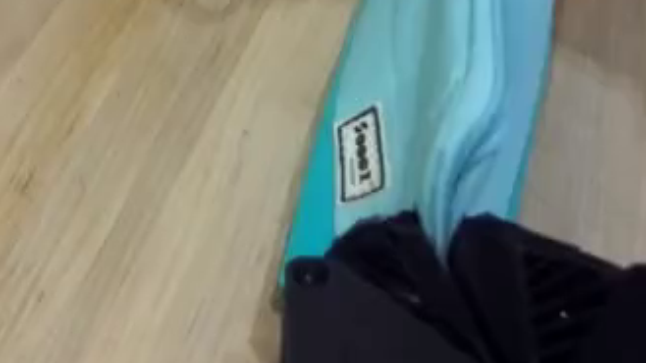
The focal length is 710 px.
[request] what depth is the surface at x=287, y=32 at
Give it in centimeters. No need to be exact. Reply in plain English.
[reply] Measured from the camera, the surface at x=287, y=32 is 33 centimeters away.
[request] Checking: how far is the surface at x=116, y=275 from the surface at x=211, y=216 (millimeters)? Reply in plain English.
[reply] From the surface at x=116, y=275 to the surface at x=211, y=216 it is 43 millimeters.
